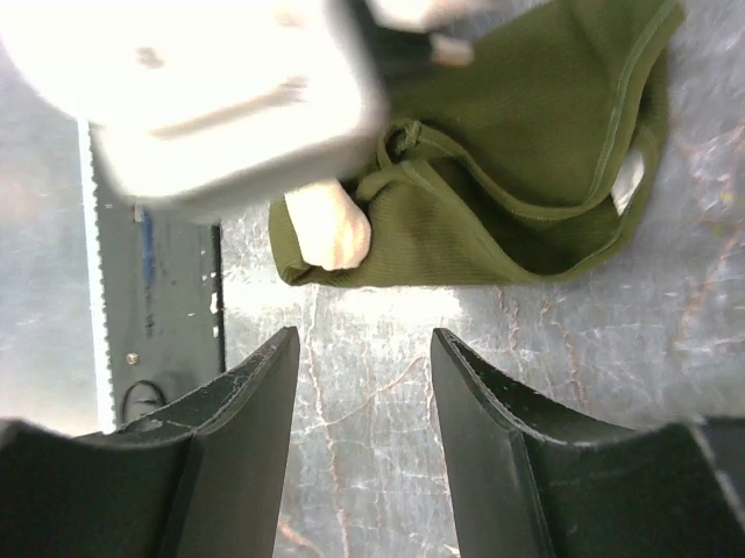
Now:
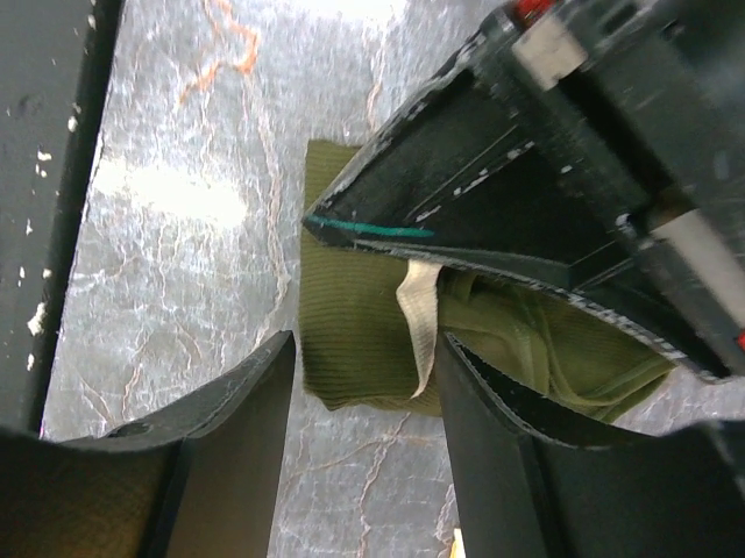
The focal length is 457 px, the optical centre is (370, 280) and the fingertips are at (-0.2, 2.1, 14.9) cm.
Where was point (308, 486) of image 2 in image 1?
[382, 407]
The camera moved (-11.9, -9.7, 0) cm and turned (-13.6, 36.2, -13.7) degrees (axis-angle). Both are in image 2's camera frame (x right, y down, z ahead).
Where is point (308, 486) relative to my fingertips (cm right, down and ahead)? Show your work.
Match in image 1: (382, 407)
Lens distortion: small
With the camera's turn undone = (382, 407) rotated by (13.6, -36.2, 13.7) degrees = (36, 267)
Disparity in x = 36 − 308 = -272 px
Pixels from centre = 36 − 370 = -334 px
Depth = (focal length × move right − pixels from centre × move ahead) ÷ disparity = (457 × (-11.9) − (-334) × 0) ÷ (-272) = (-5438.3 − 0) ÷ (-272) = -5438.3 ÷ (-272) = 20.0 cm
Right of the camera = (x − centre x) × depth ÷ focal length = (308 − 370) × 20.0 ÷ 457 = -2.7 cm
Down from the camera = (y − centre y) × depth ÷ focal length = (486 − 280) × 20.0 ÷ 457 = 9.0 cm
From the fingertips = (right, down, depth) − fingertips = (-2.7, 9.0, 20.0) − (-0.2, 2.1, 14.9) = (-2.5, 6.9, 5.1) cm
Between the fingers? no
